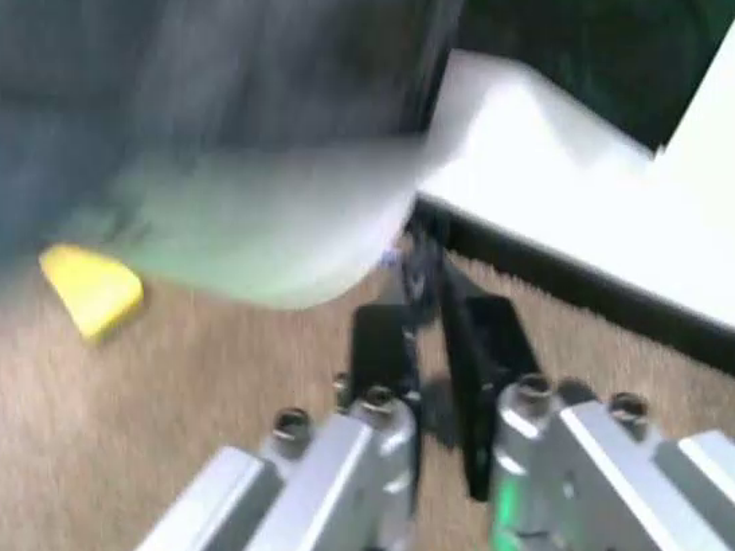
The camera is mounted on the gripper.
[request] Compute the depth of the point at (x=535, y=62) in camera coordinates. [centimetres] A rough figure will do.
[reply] Roughly 46cm
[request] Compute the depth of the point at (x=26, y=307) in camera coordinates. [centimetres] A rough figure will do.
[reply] Roughly 50cm
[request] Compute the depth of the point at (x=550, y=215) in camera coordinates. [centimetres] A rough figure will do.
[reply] Roughly 59cm
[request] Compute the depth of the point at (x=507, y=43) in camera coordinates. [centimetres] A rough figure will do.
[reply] Roughly 46cm
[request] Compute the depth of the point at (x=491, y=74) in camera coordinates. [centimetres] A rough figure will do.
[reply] Roughly 50cm
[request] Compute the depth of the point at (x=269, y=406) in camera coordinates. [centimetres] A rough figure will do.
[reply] Roughly 45cm
